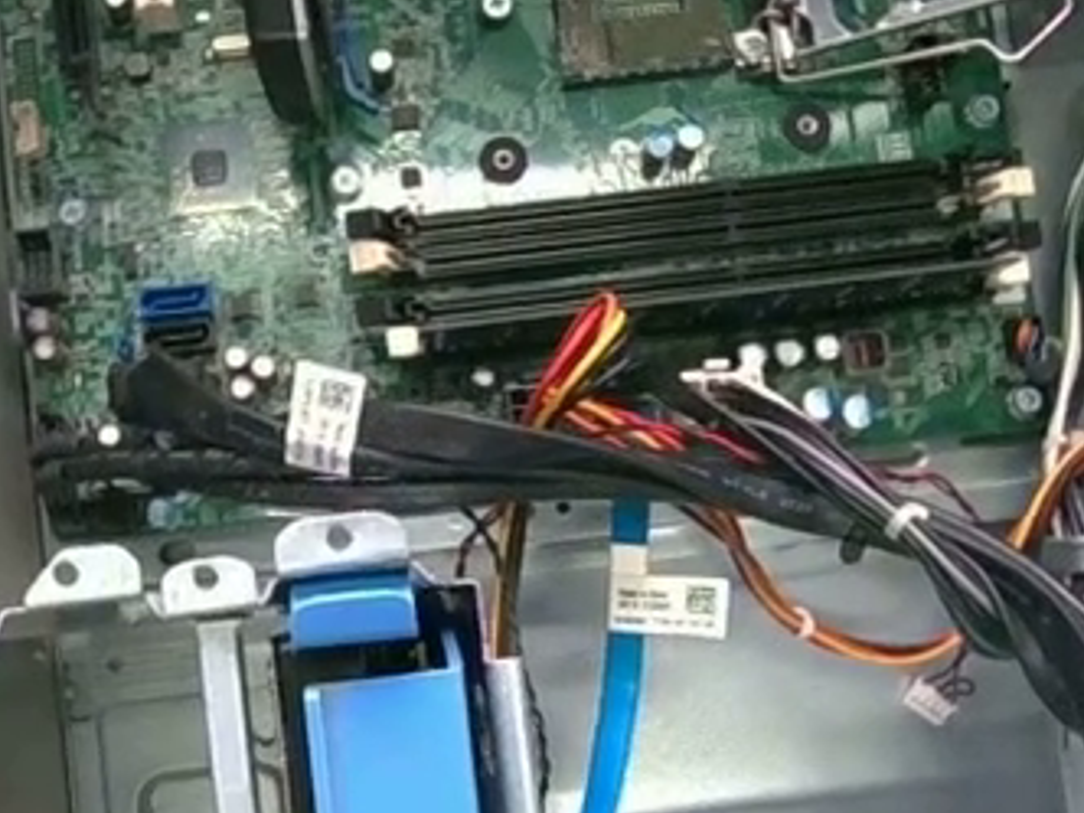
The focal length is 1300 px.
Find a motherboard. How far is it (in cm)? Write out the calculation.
Location: (386, 66)
Edge pixels: (4, 91), (1004, 91)
Size in the image = 1004 - 4 = 1000 px
Actual size ~ 24.5 cm
Depth = focal length * actual size / size in the image = 1300 * 24.5 / 1000 = 31.9 cm
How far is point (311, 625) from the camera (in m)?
0.166
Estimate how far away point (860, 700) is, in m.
0.326
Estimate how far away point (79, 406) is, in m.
0.312
